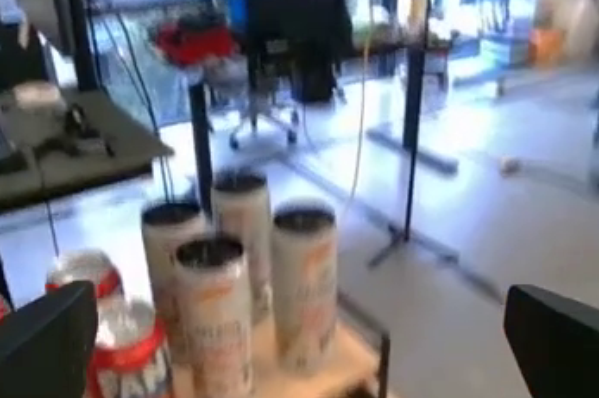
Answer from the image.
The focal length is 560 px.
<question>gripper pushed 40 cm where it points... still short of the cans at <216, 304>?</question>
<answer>No.</answer>
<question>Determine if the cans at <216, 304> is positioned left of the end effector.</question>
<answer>Yes.</answer>
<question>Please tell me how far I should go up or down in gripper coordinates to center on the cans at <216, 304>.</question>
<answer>16.0 cm down.</answer>
